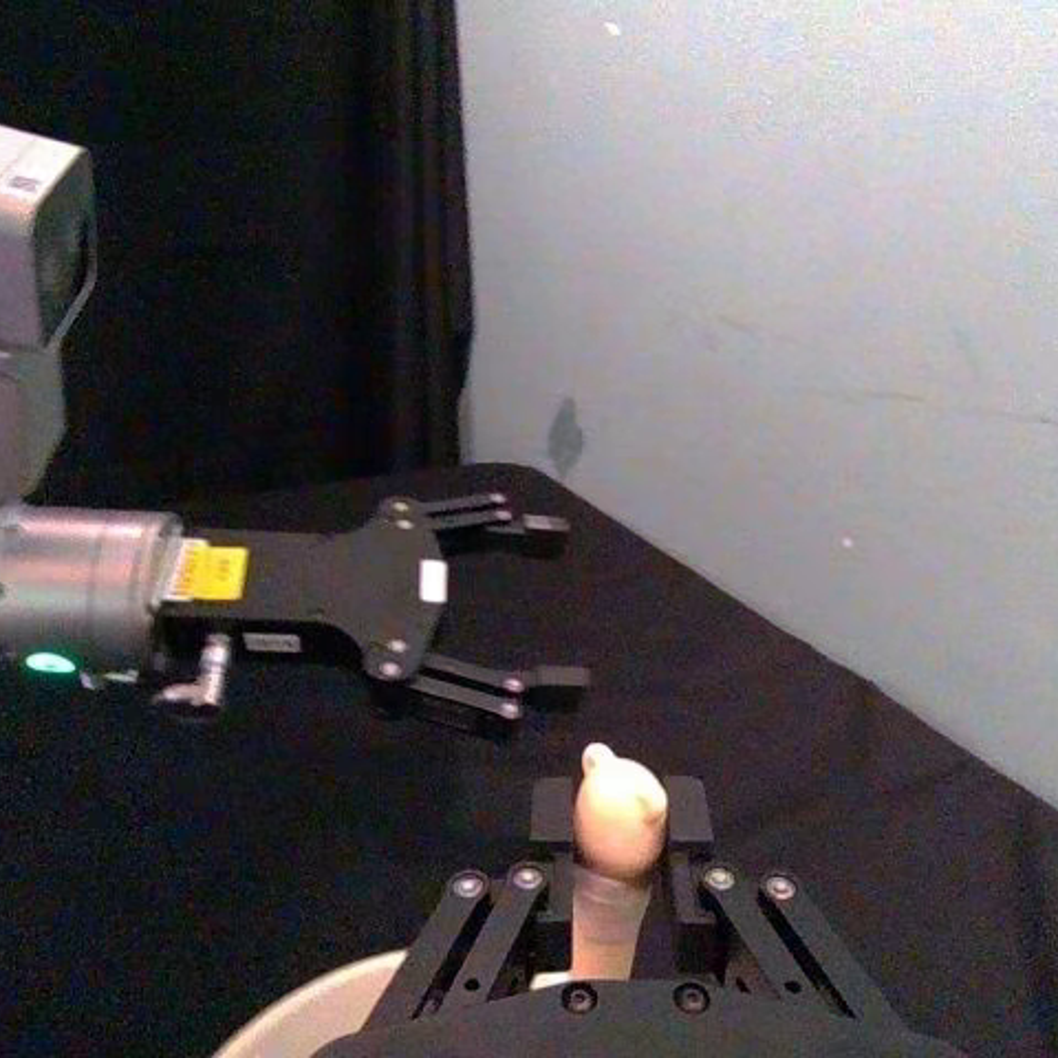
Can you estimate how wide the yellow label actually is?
2.4 cm
